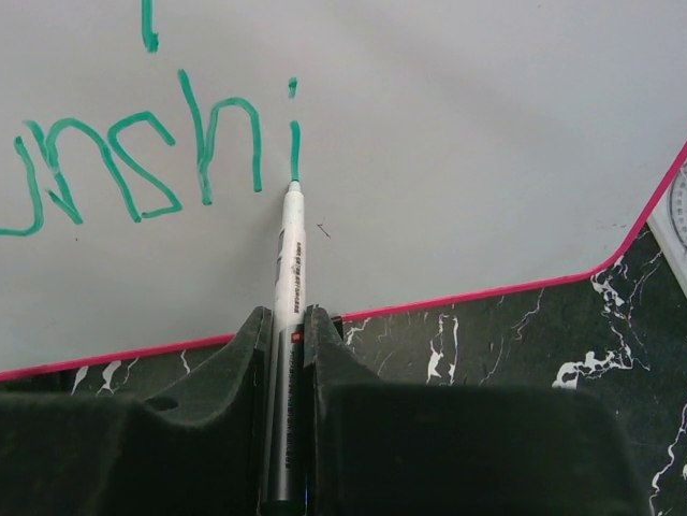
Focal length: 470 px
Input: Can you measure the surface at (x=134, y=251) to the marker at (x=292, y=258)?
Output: 8.2 cm
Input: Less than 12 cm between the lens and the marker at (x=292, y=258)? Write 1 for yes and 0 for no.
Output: 0
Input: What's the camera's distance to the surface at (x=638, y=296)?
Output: 32.7 cm
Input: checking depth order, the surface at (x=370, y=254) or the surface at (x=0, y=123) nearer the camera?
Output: the surface at (x=0, y=123)
